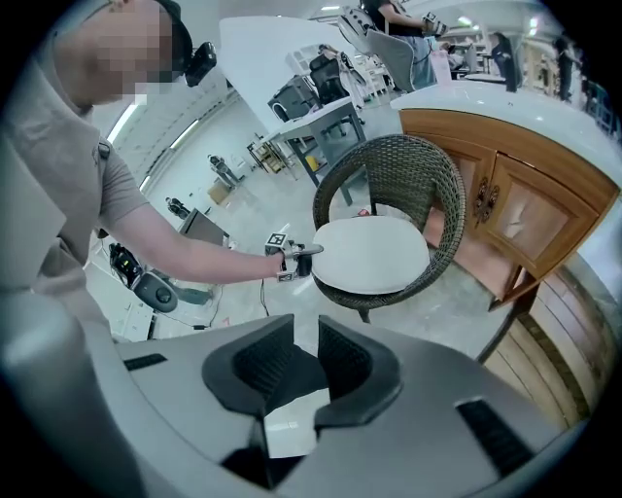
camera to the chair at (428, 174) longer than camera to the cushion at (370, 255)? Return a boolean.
false
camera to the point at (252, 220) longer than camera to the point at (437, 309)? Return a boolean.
true
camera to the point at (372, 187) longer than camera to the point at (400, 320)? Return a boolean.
false
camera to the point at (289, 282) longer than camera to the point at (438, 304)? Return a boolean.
true
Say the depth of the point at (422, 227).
44.1 cm
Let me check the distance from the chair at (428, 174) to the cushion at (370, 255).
31.6 cm
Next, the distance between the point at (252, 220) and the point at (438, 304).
249.5 cm
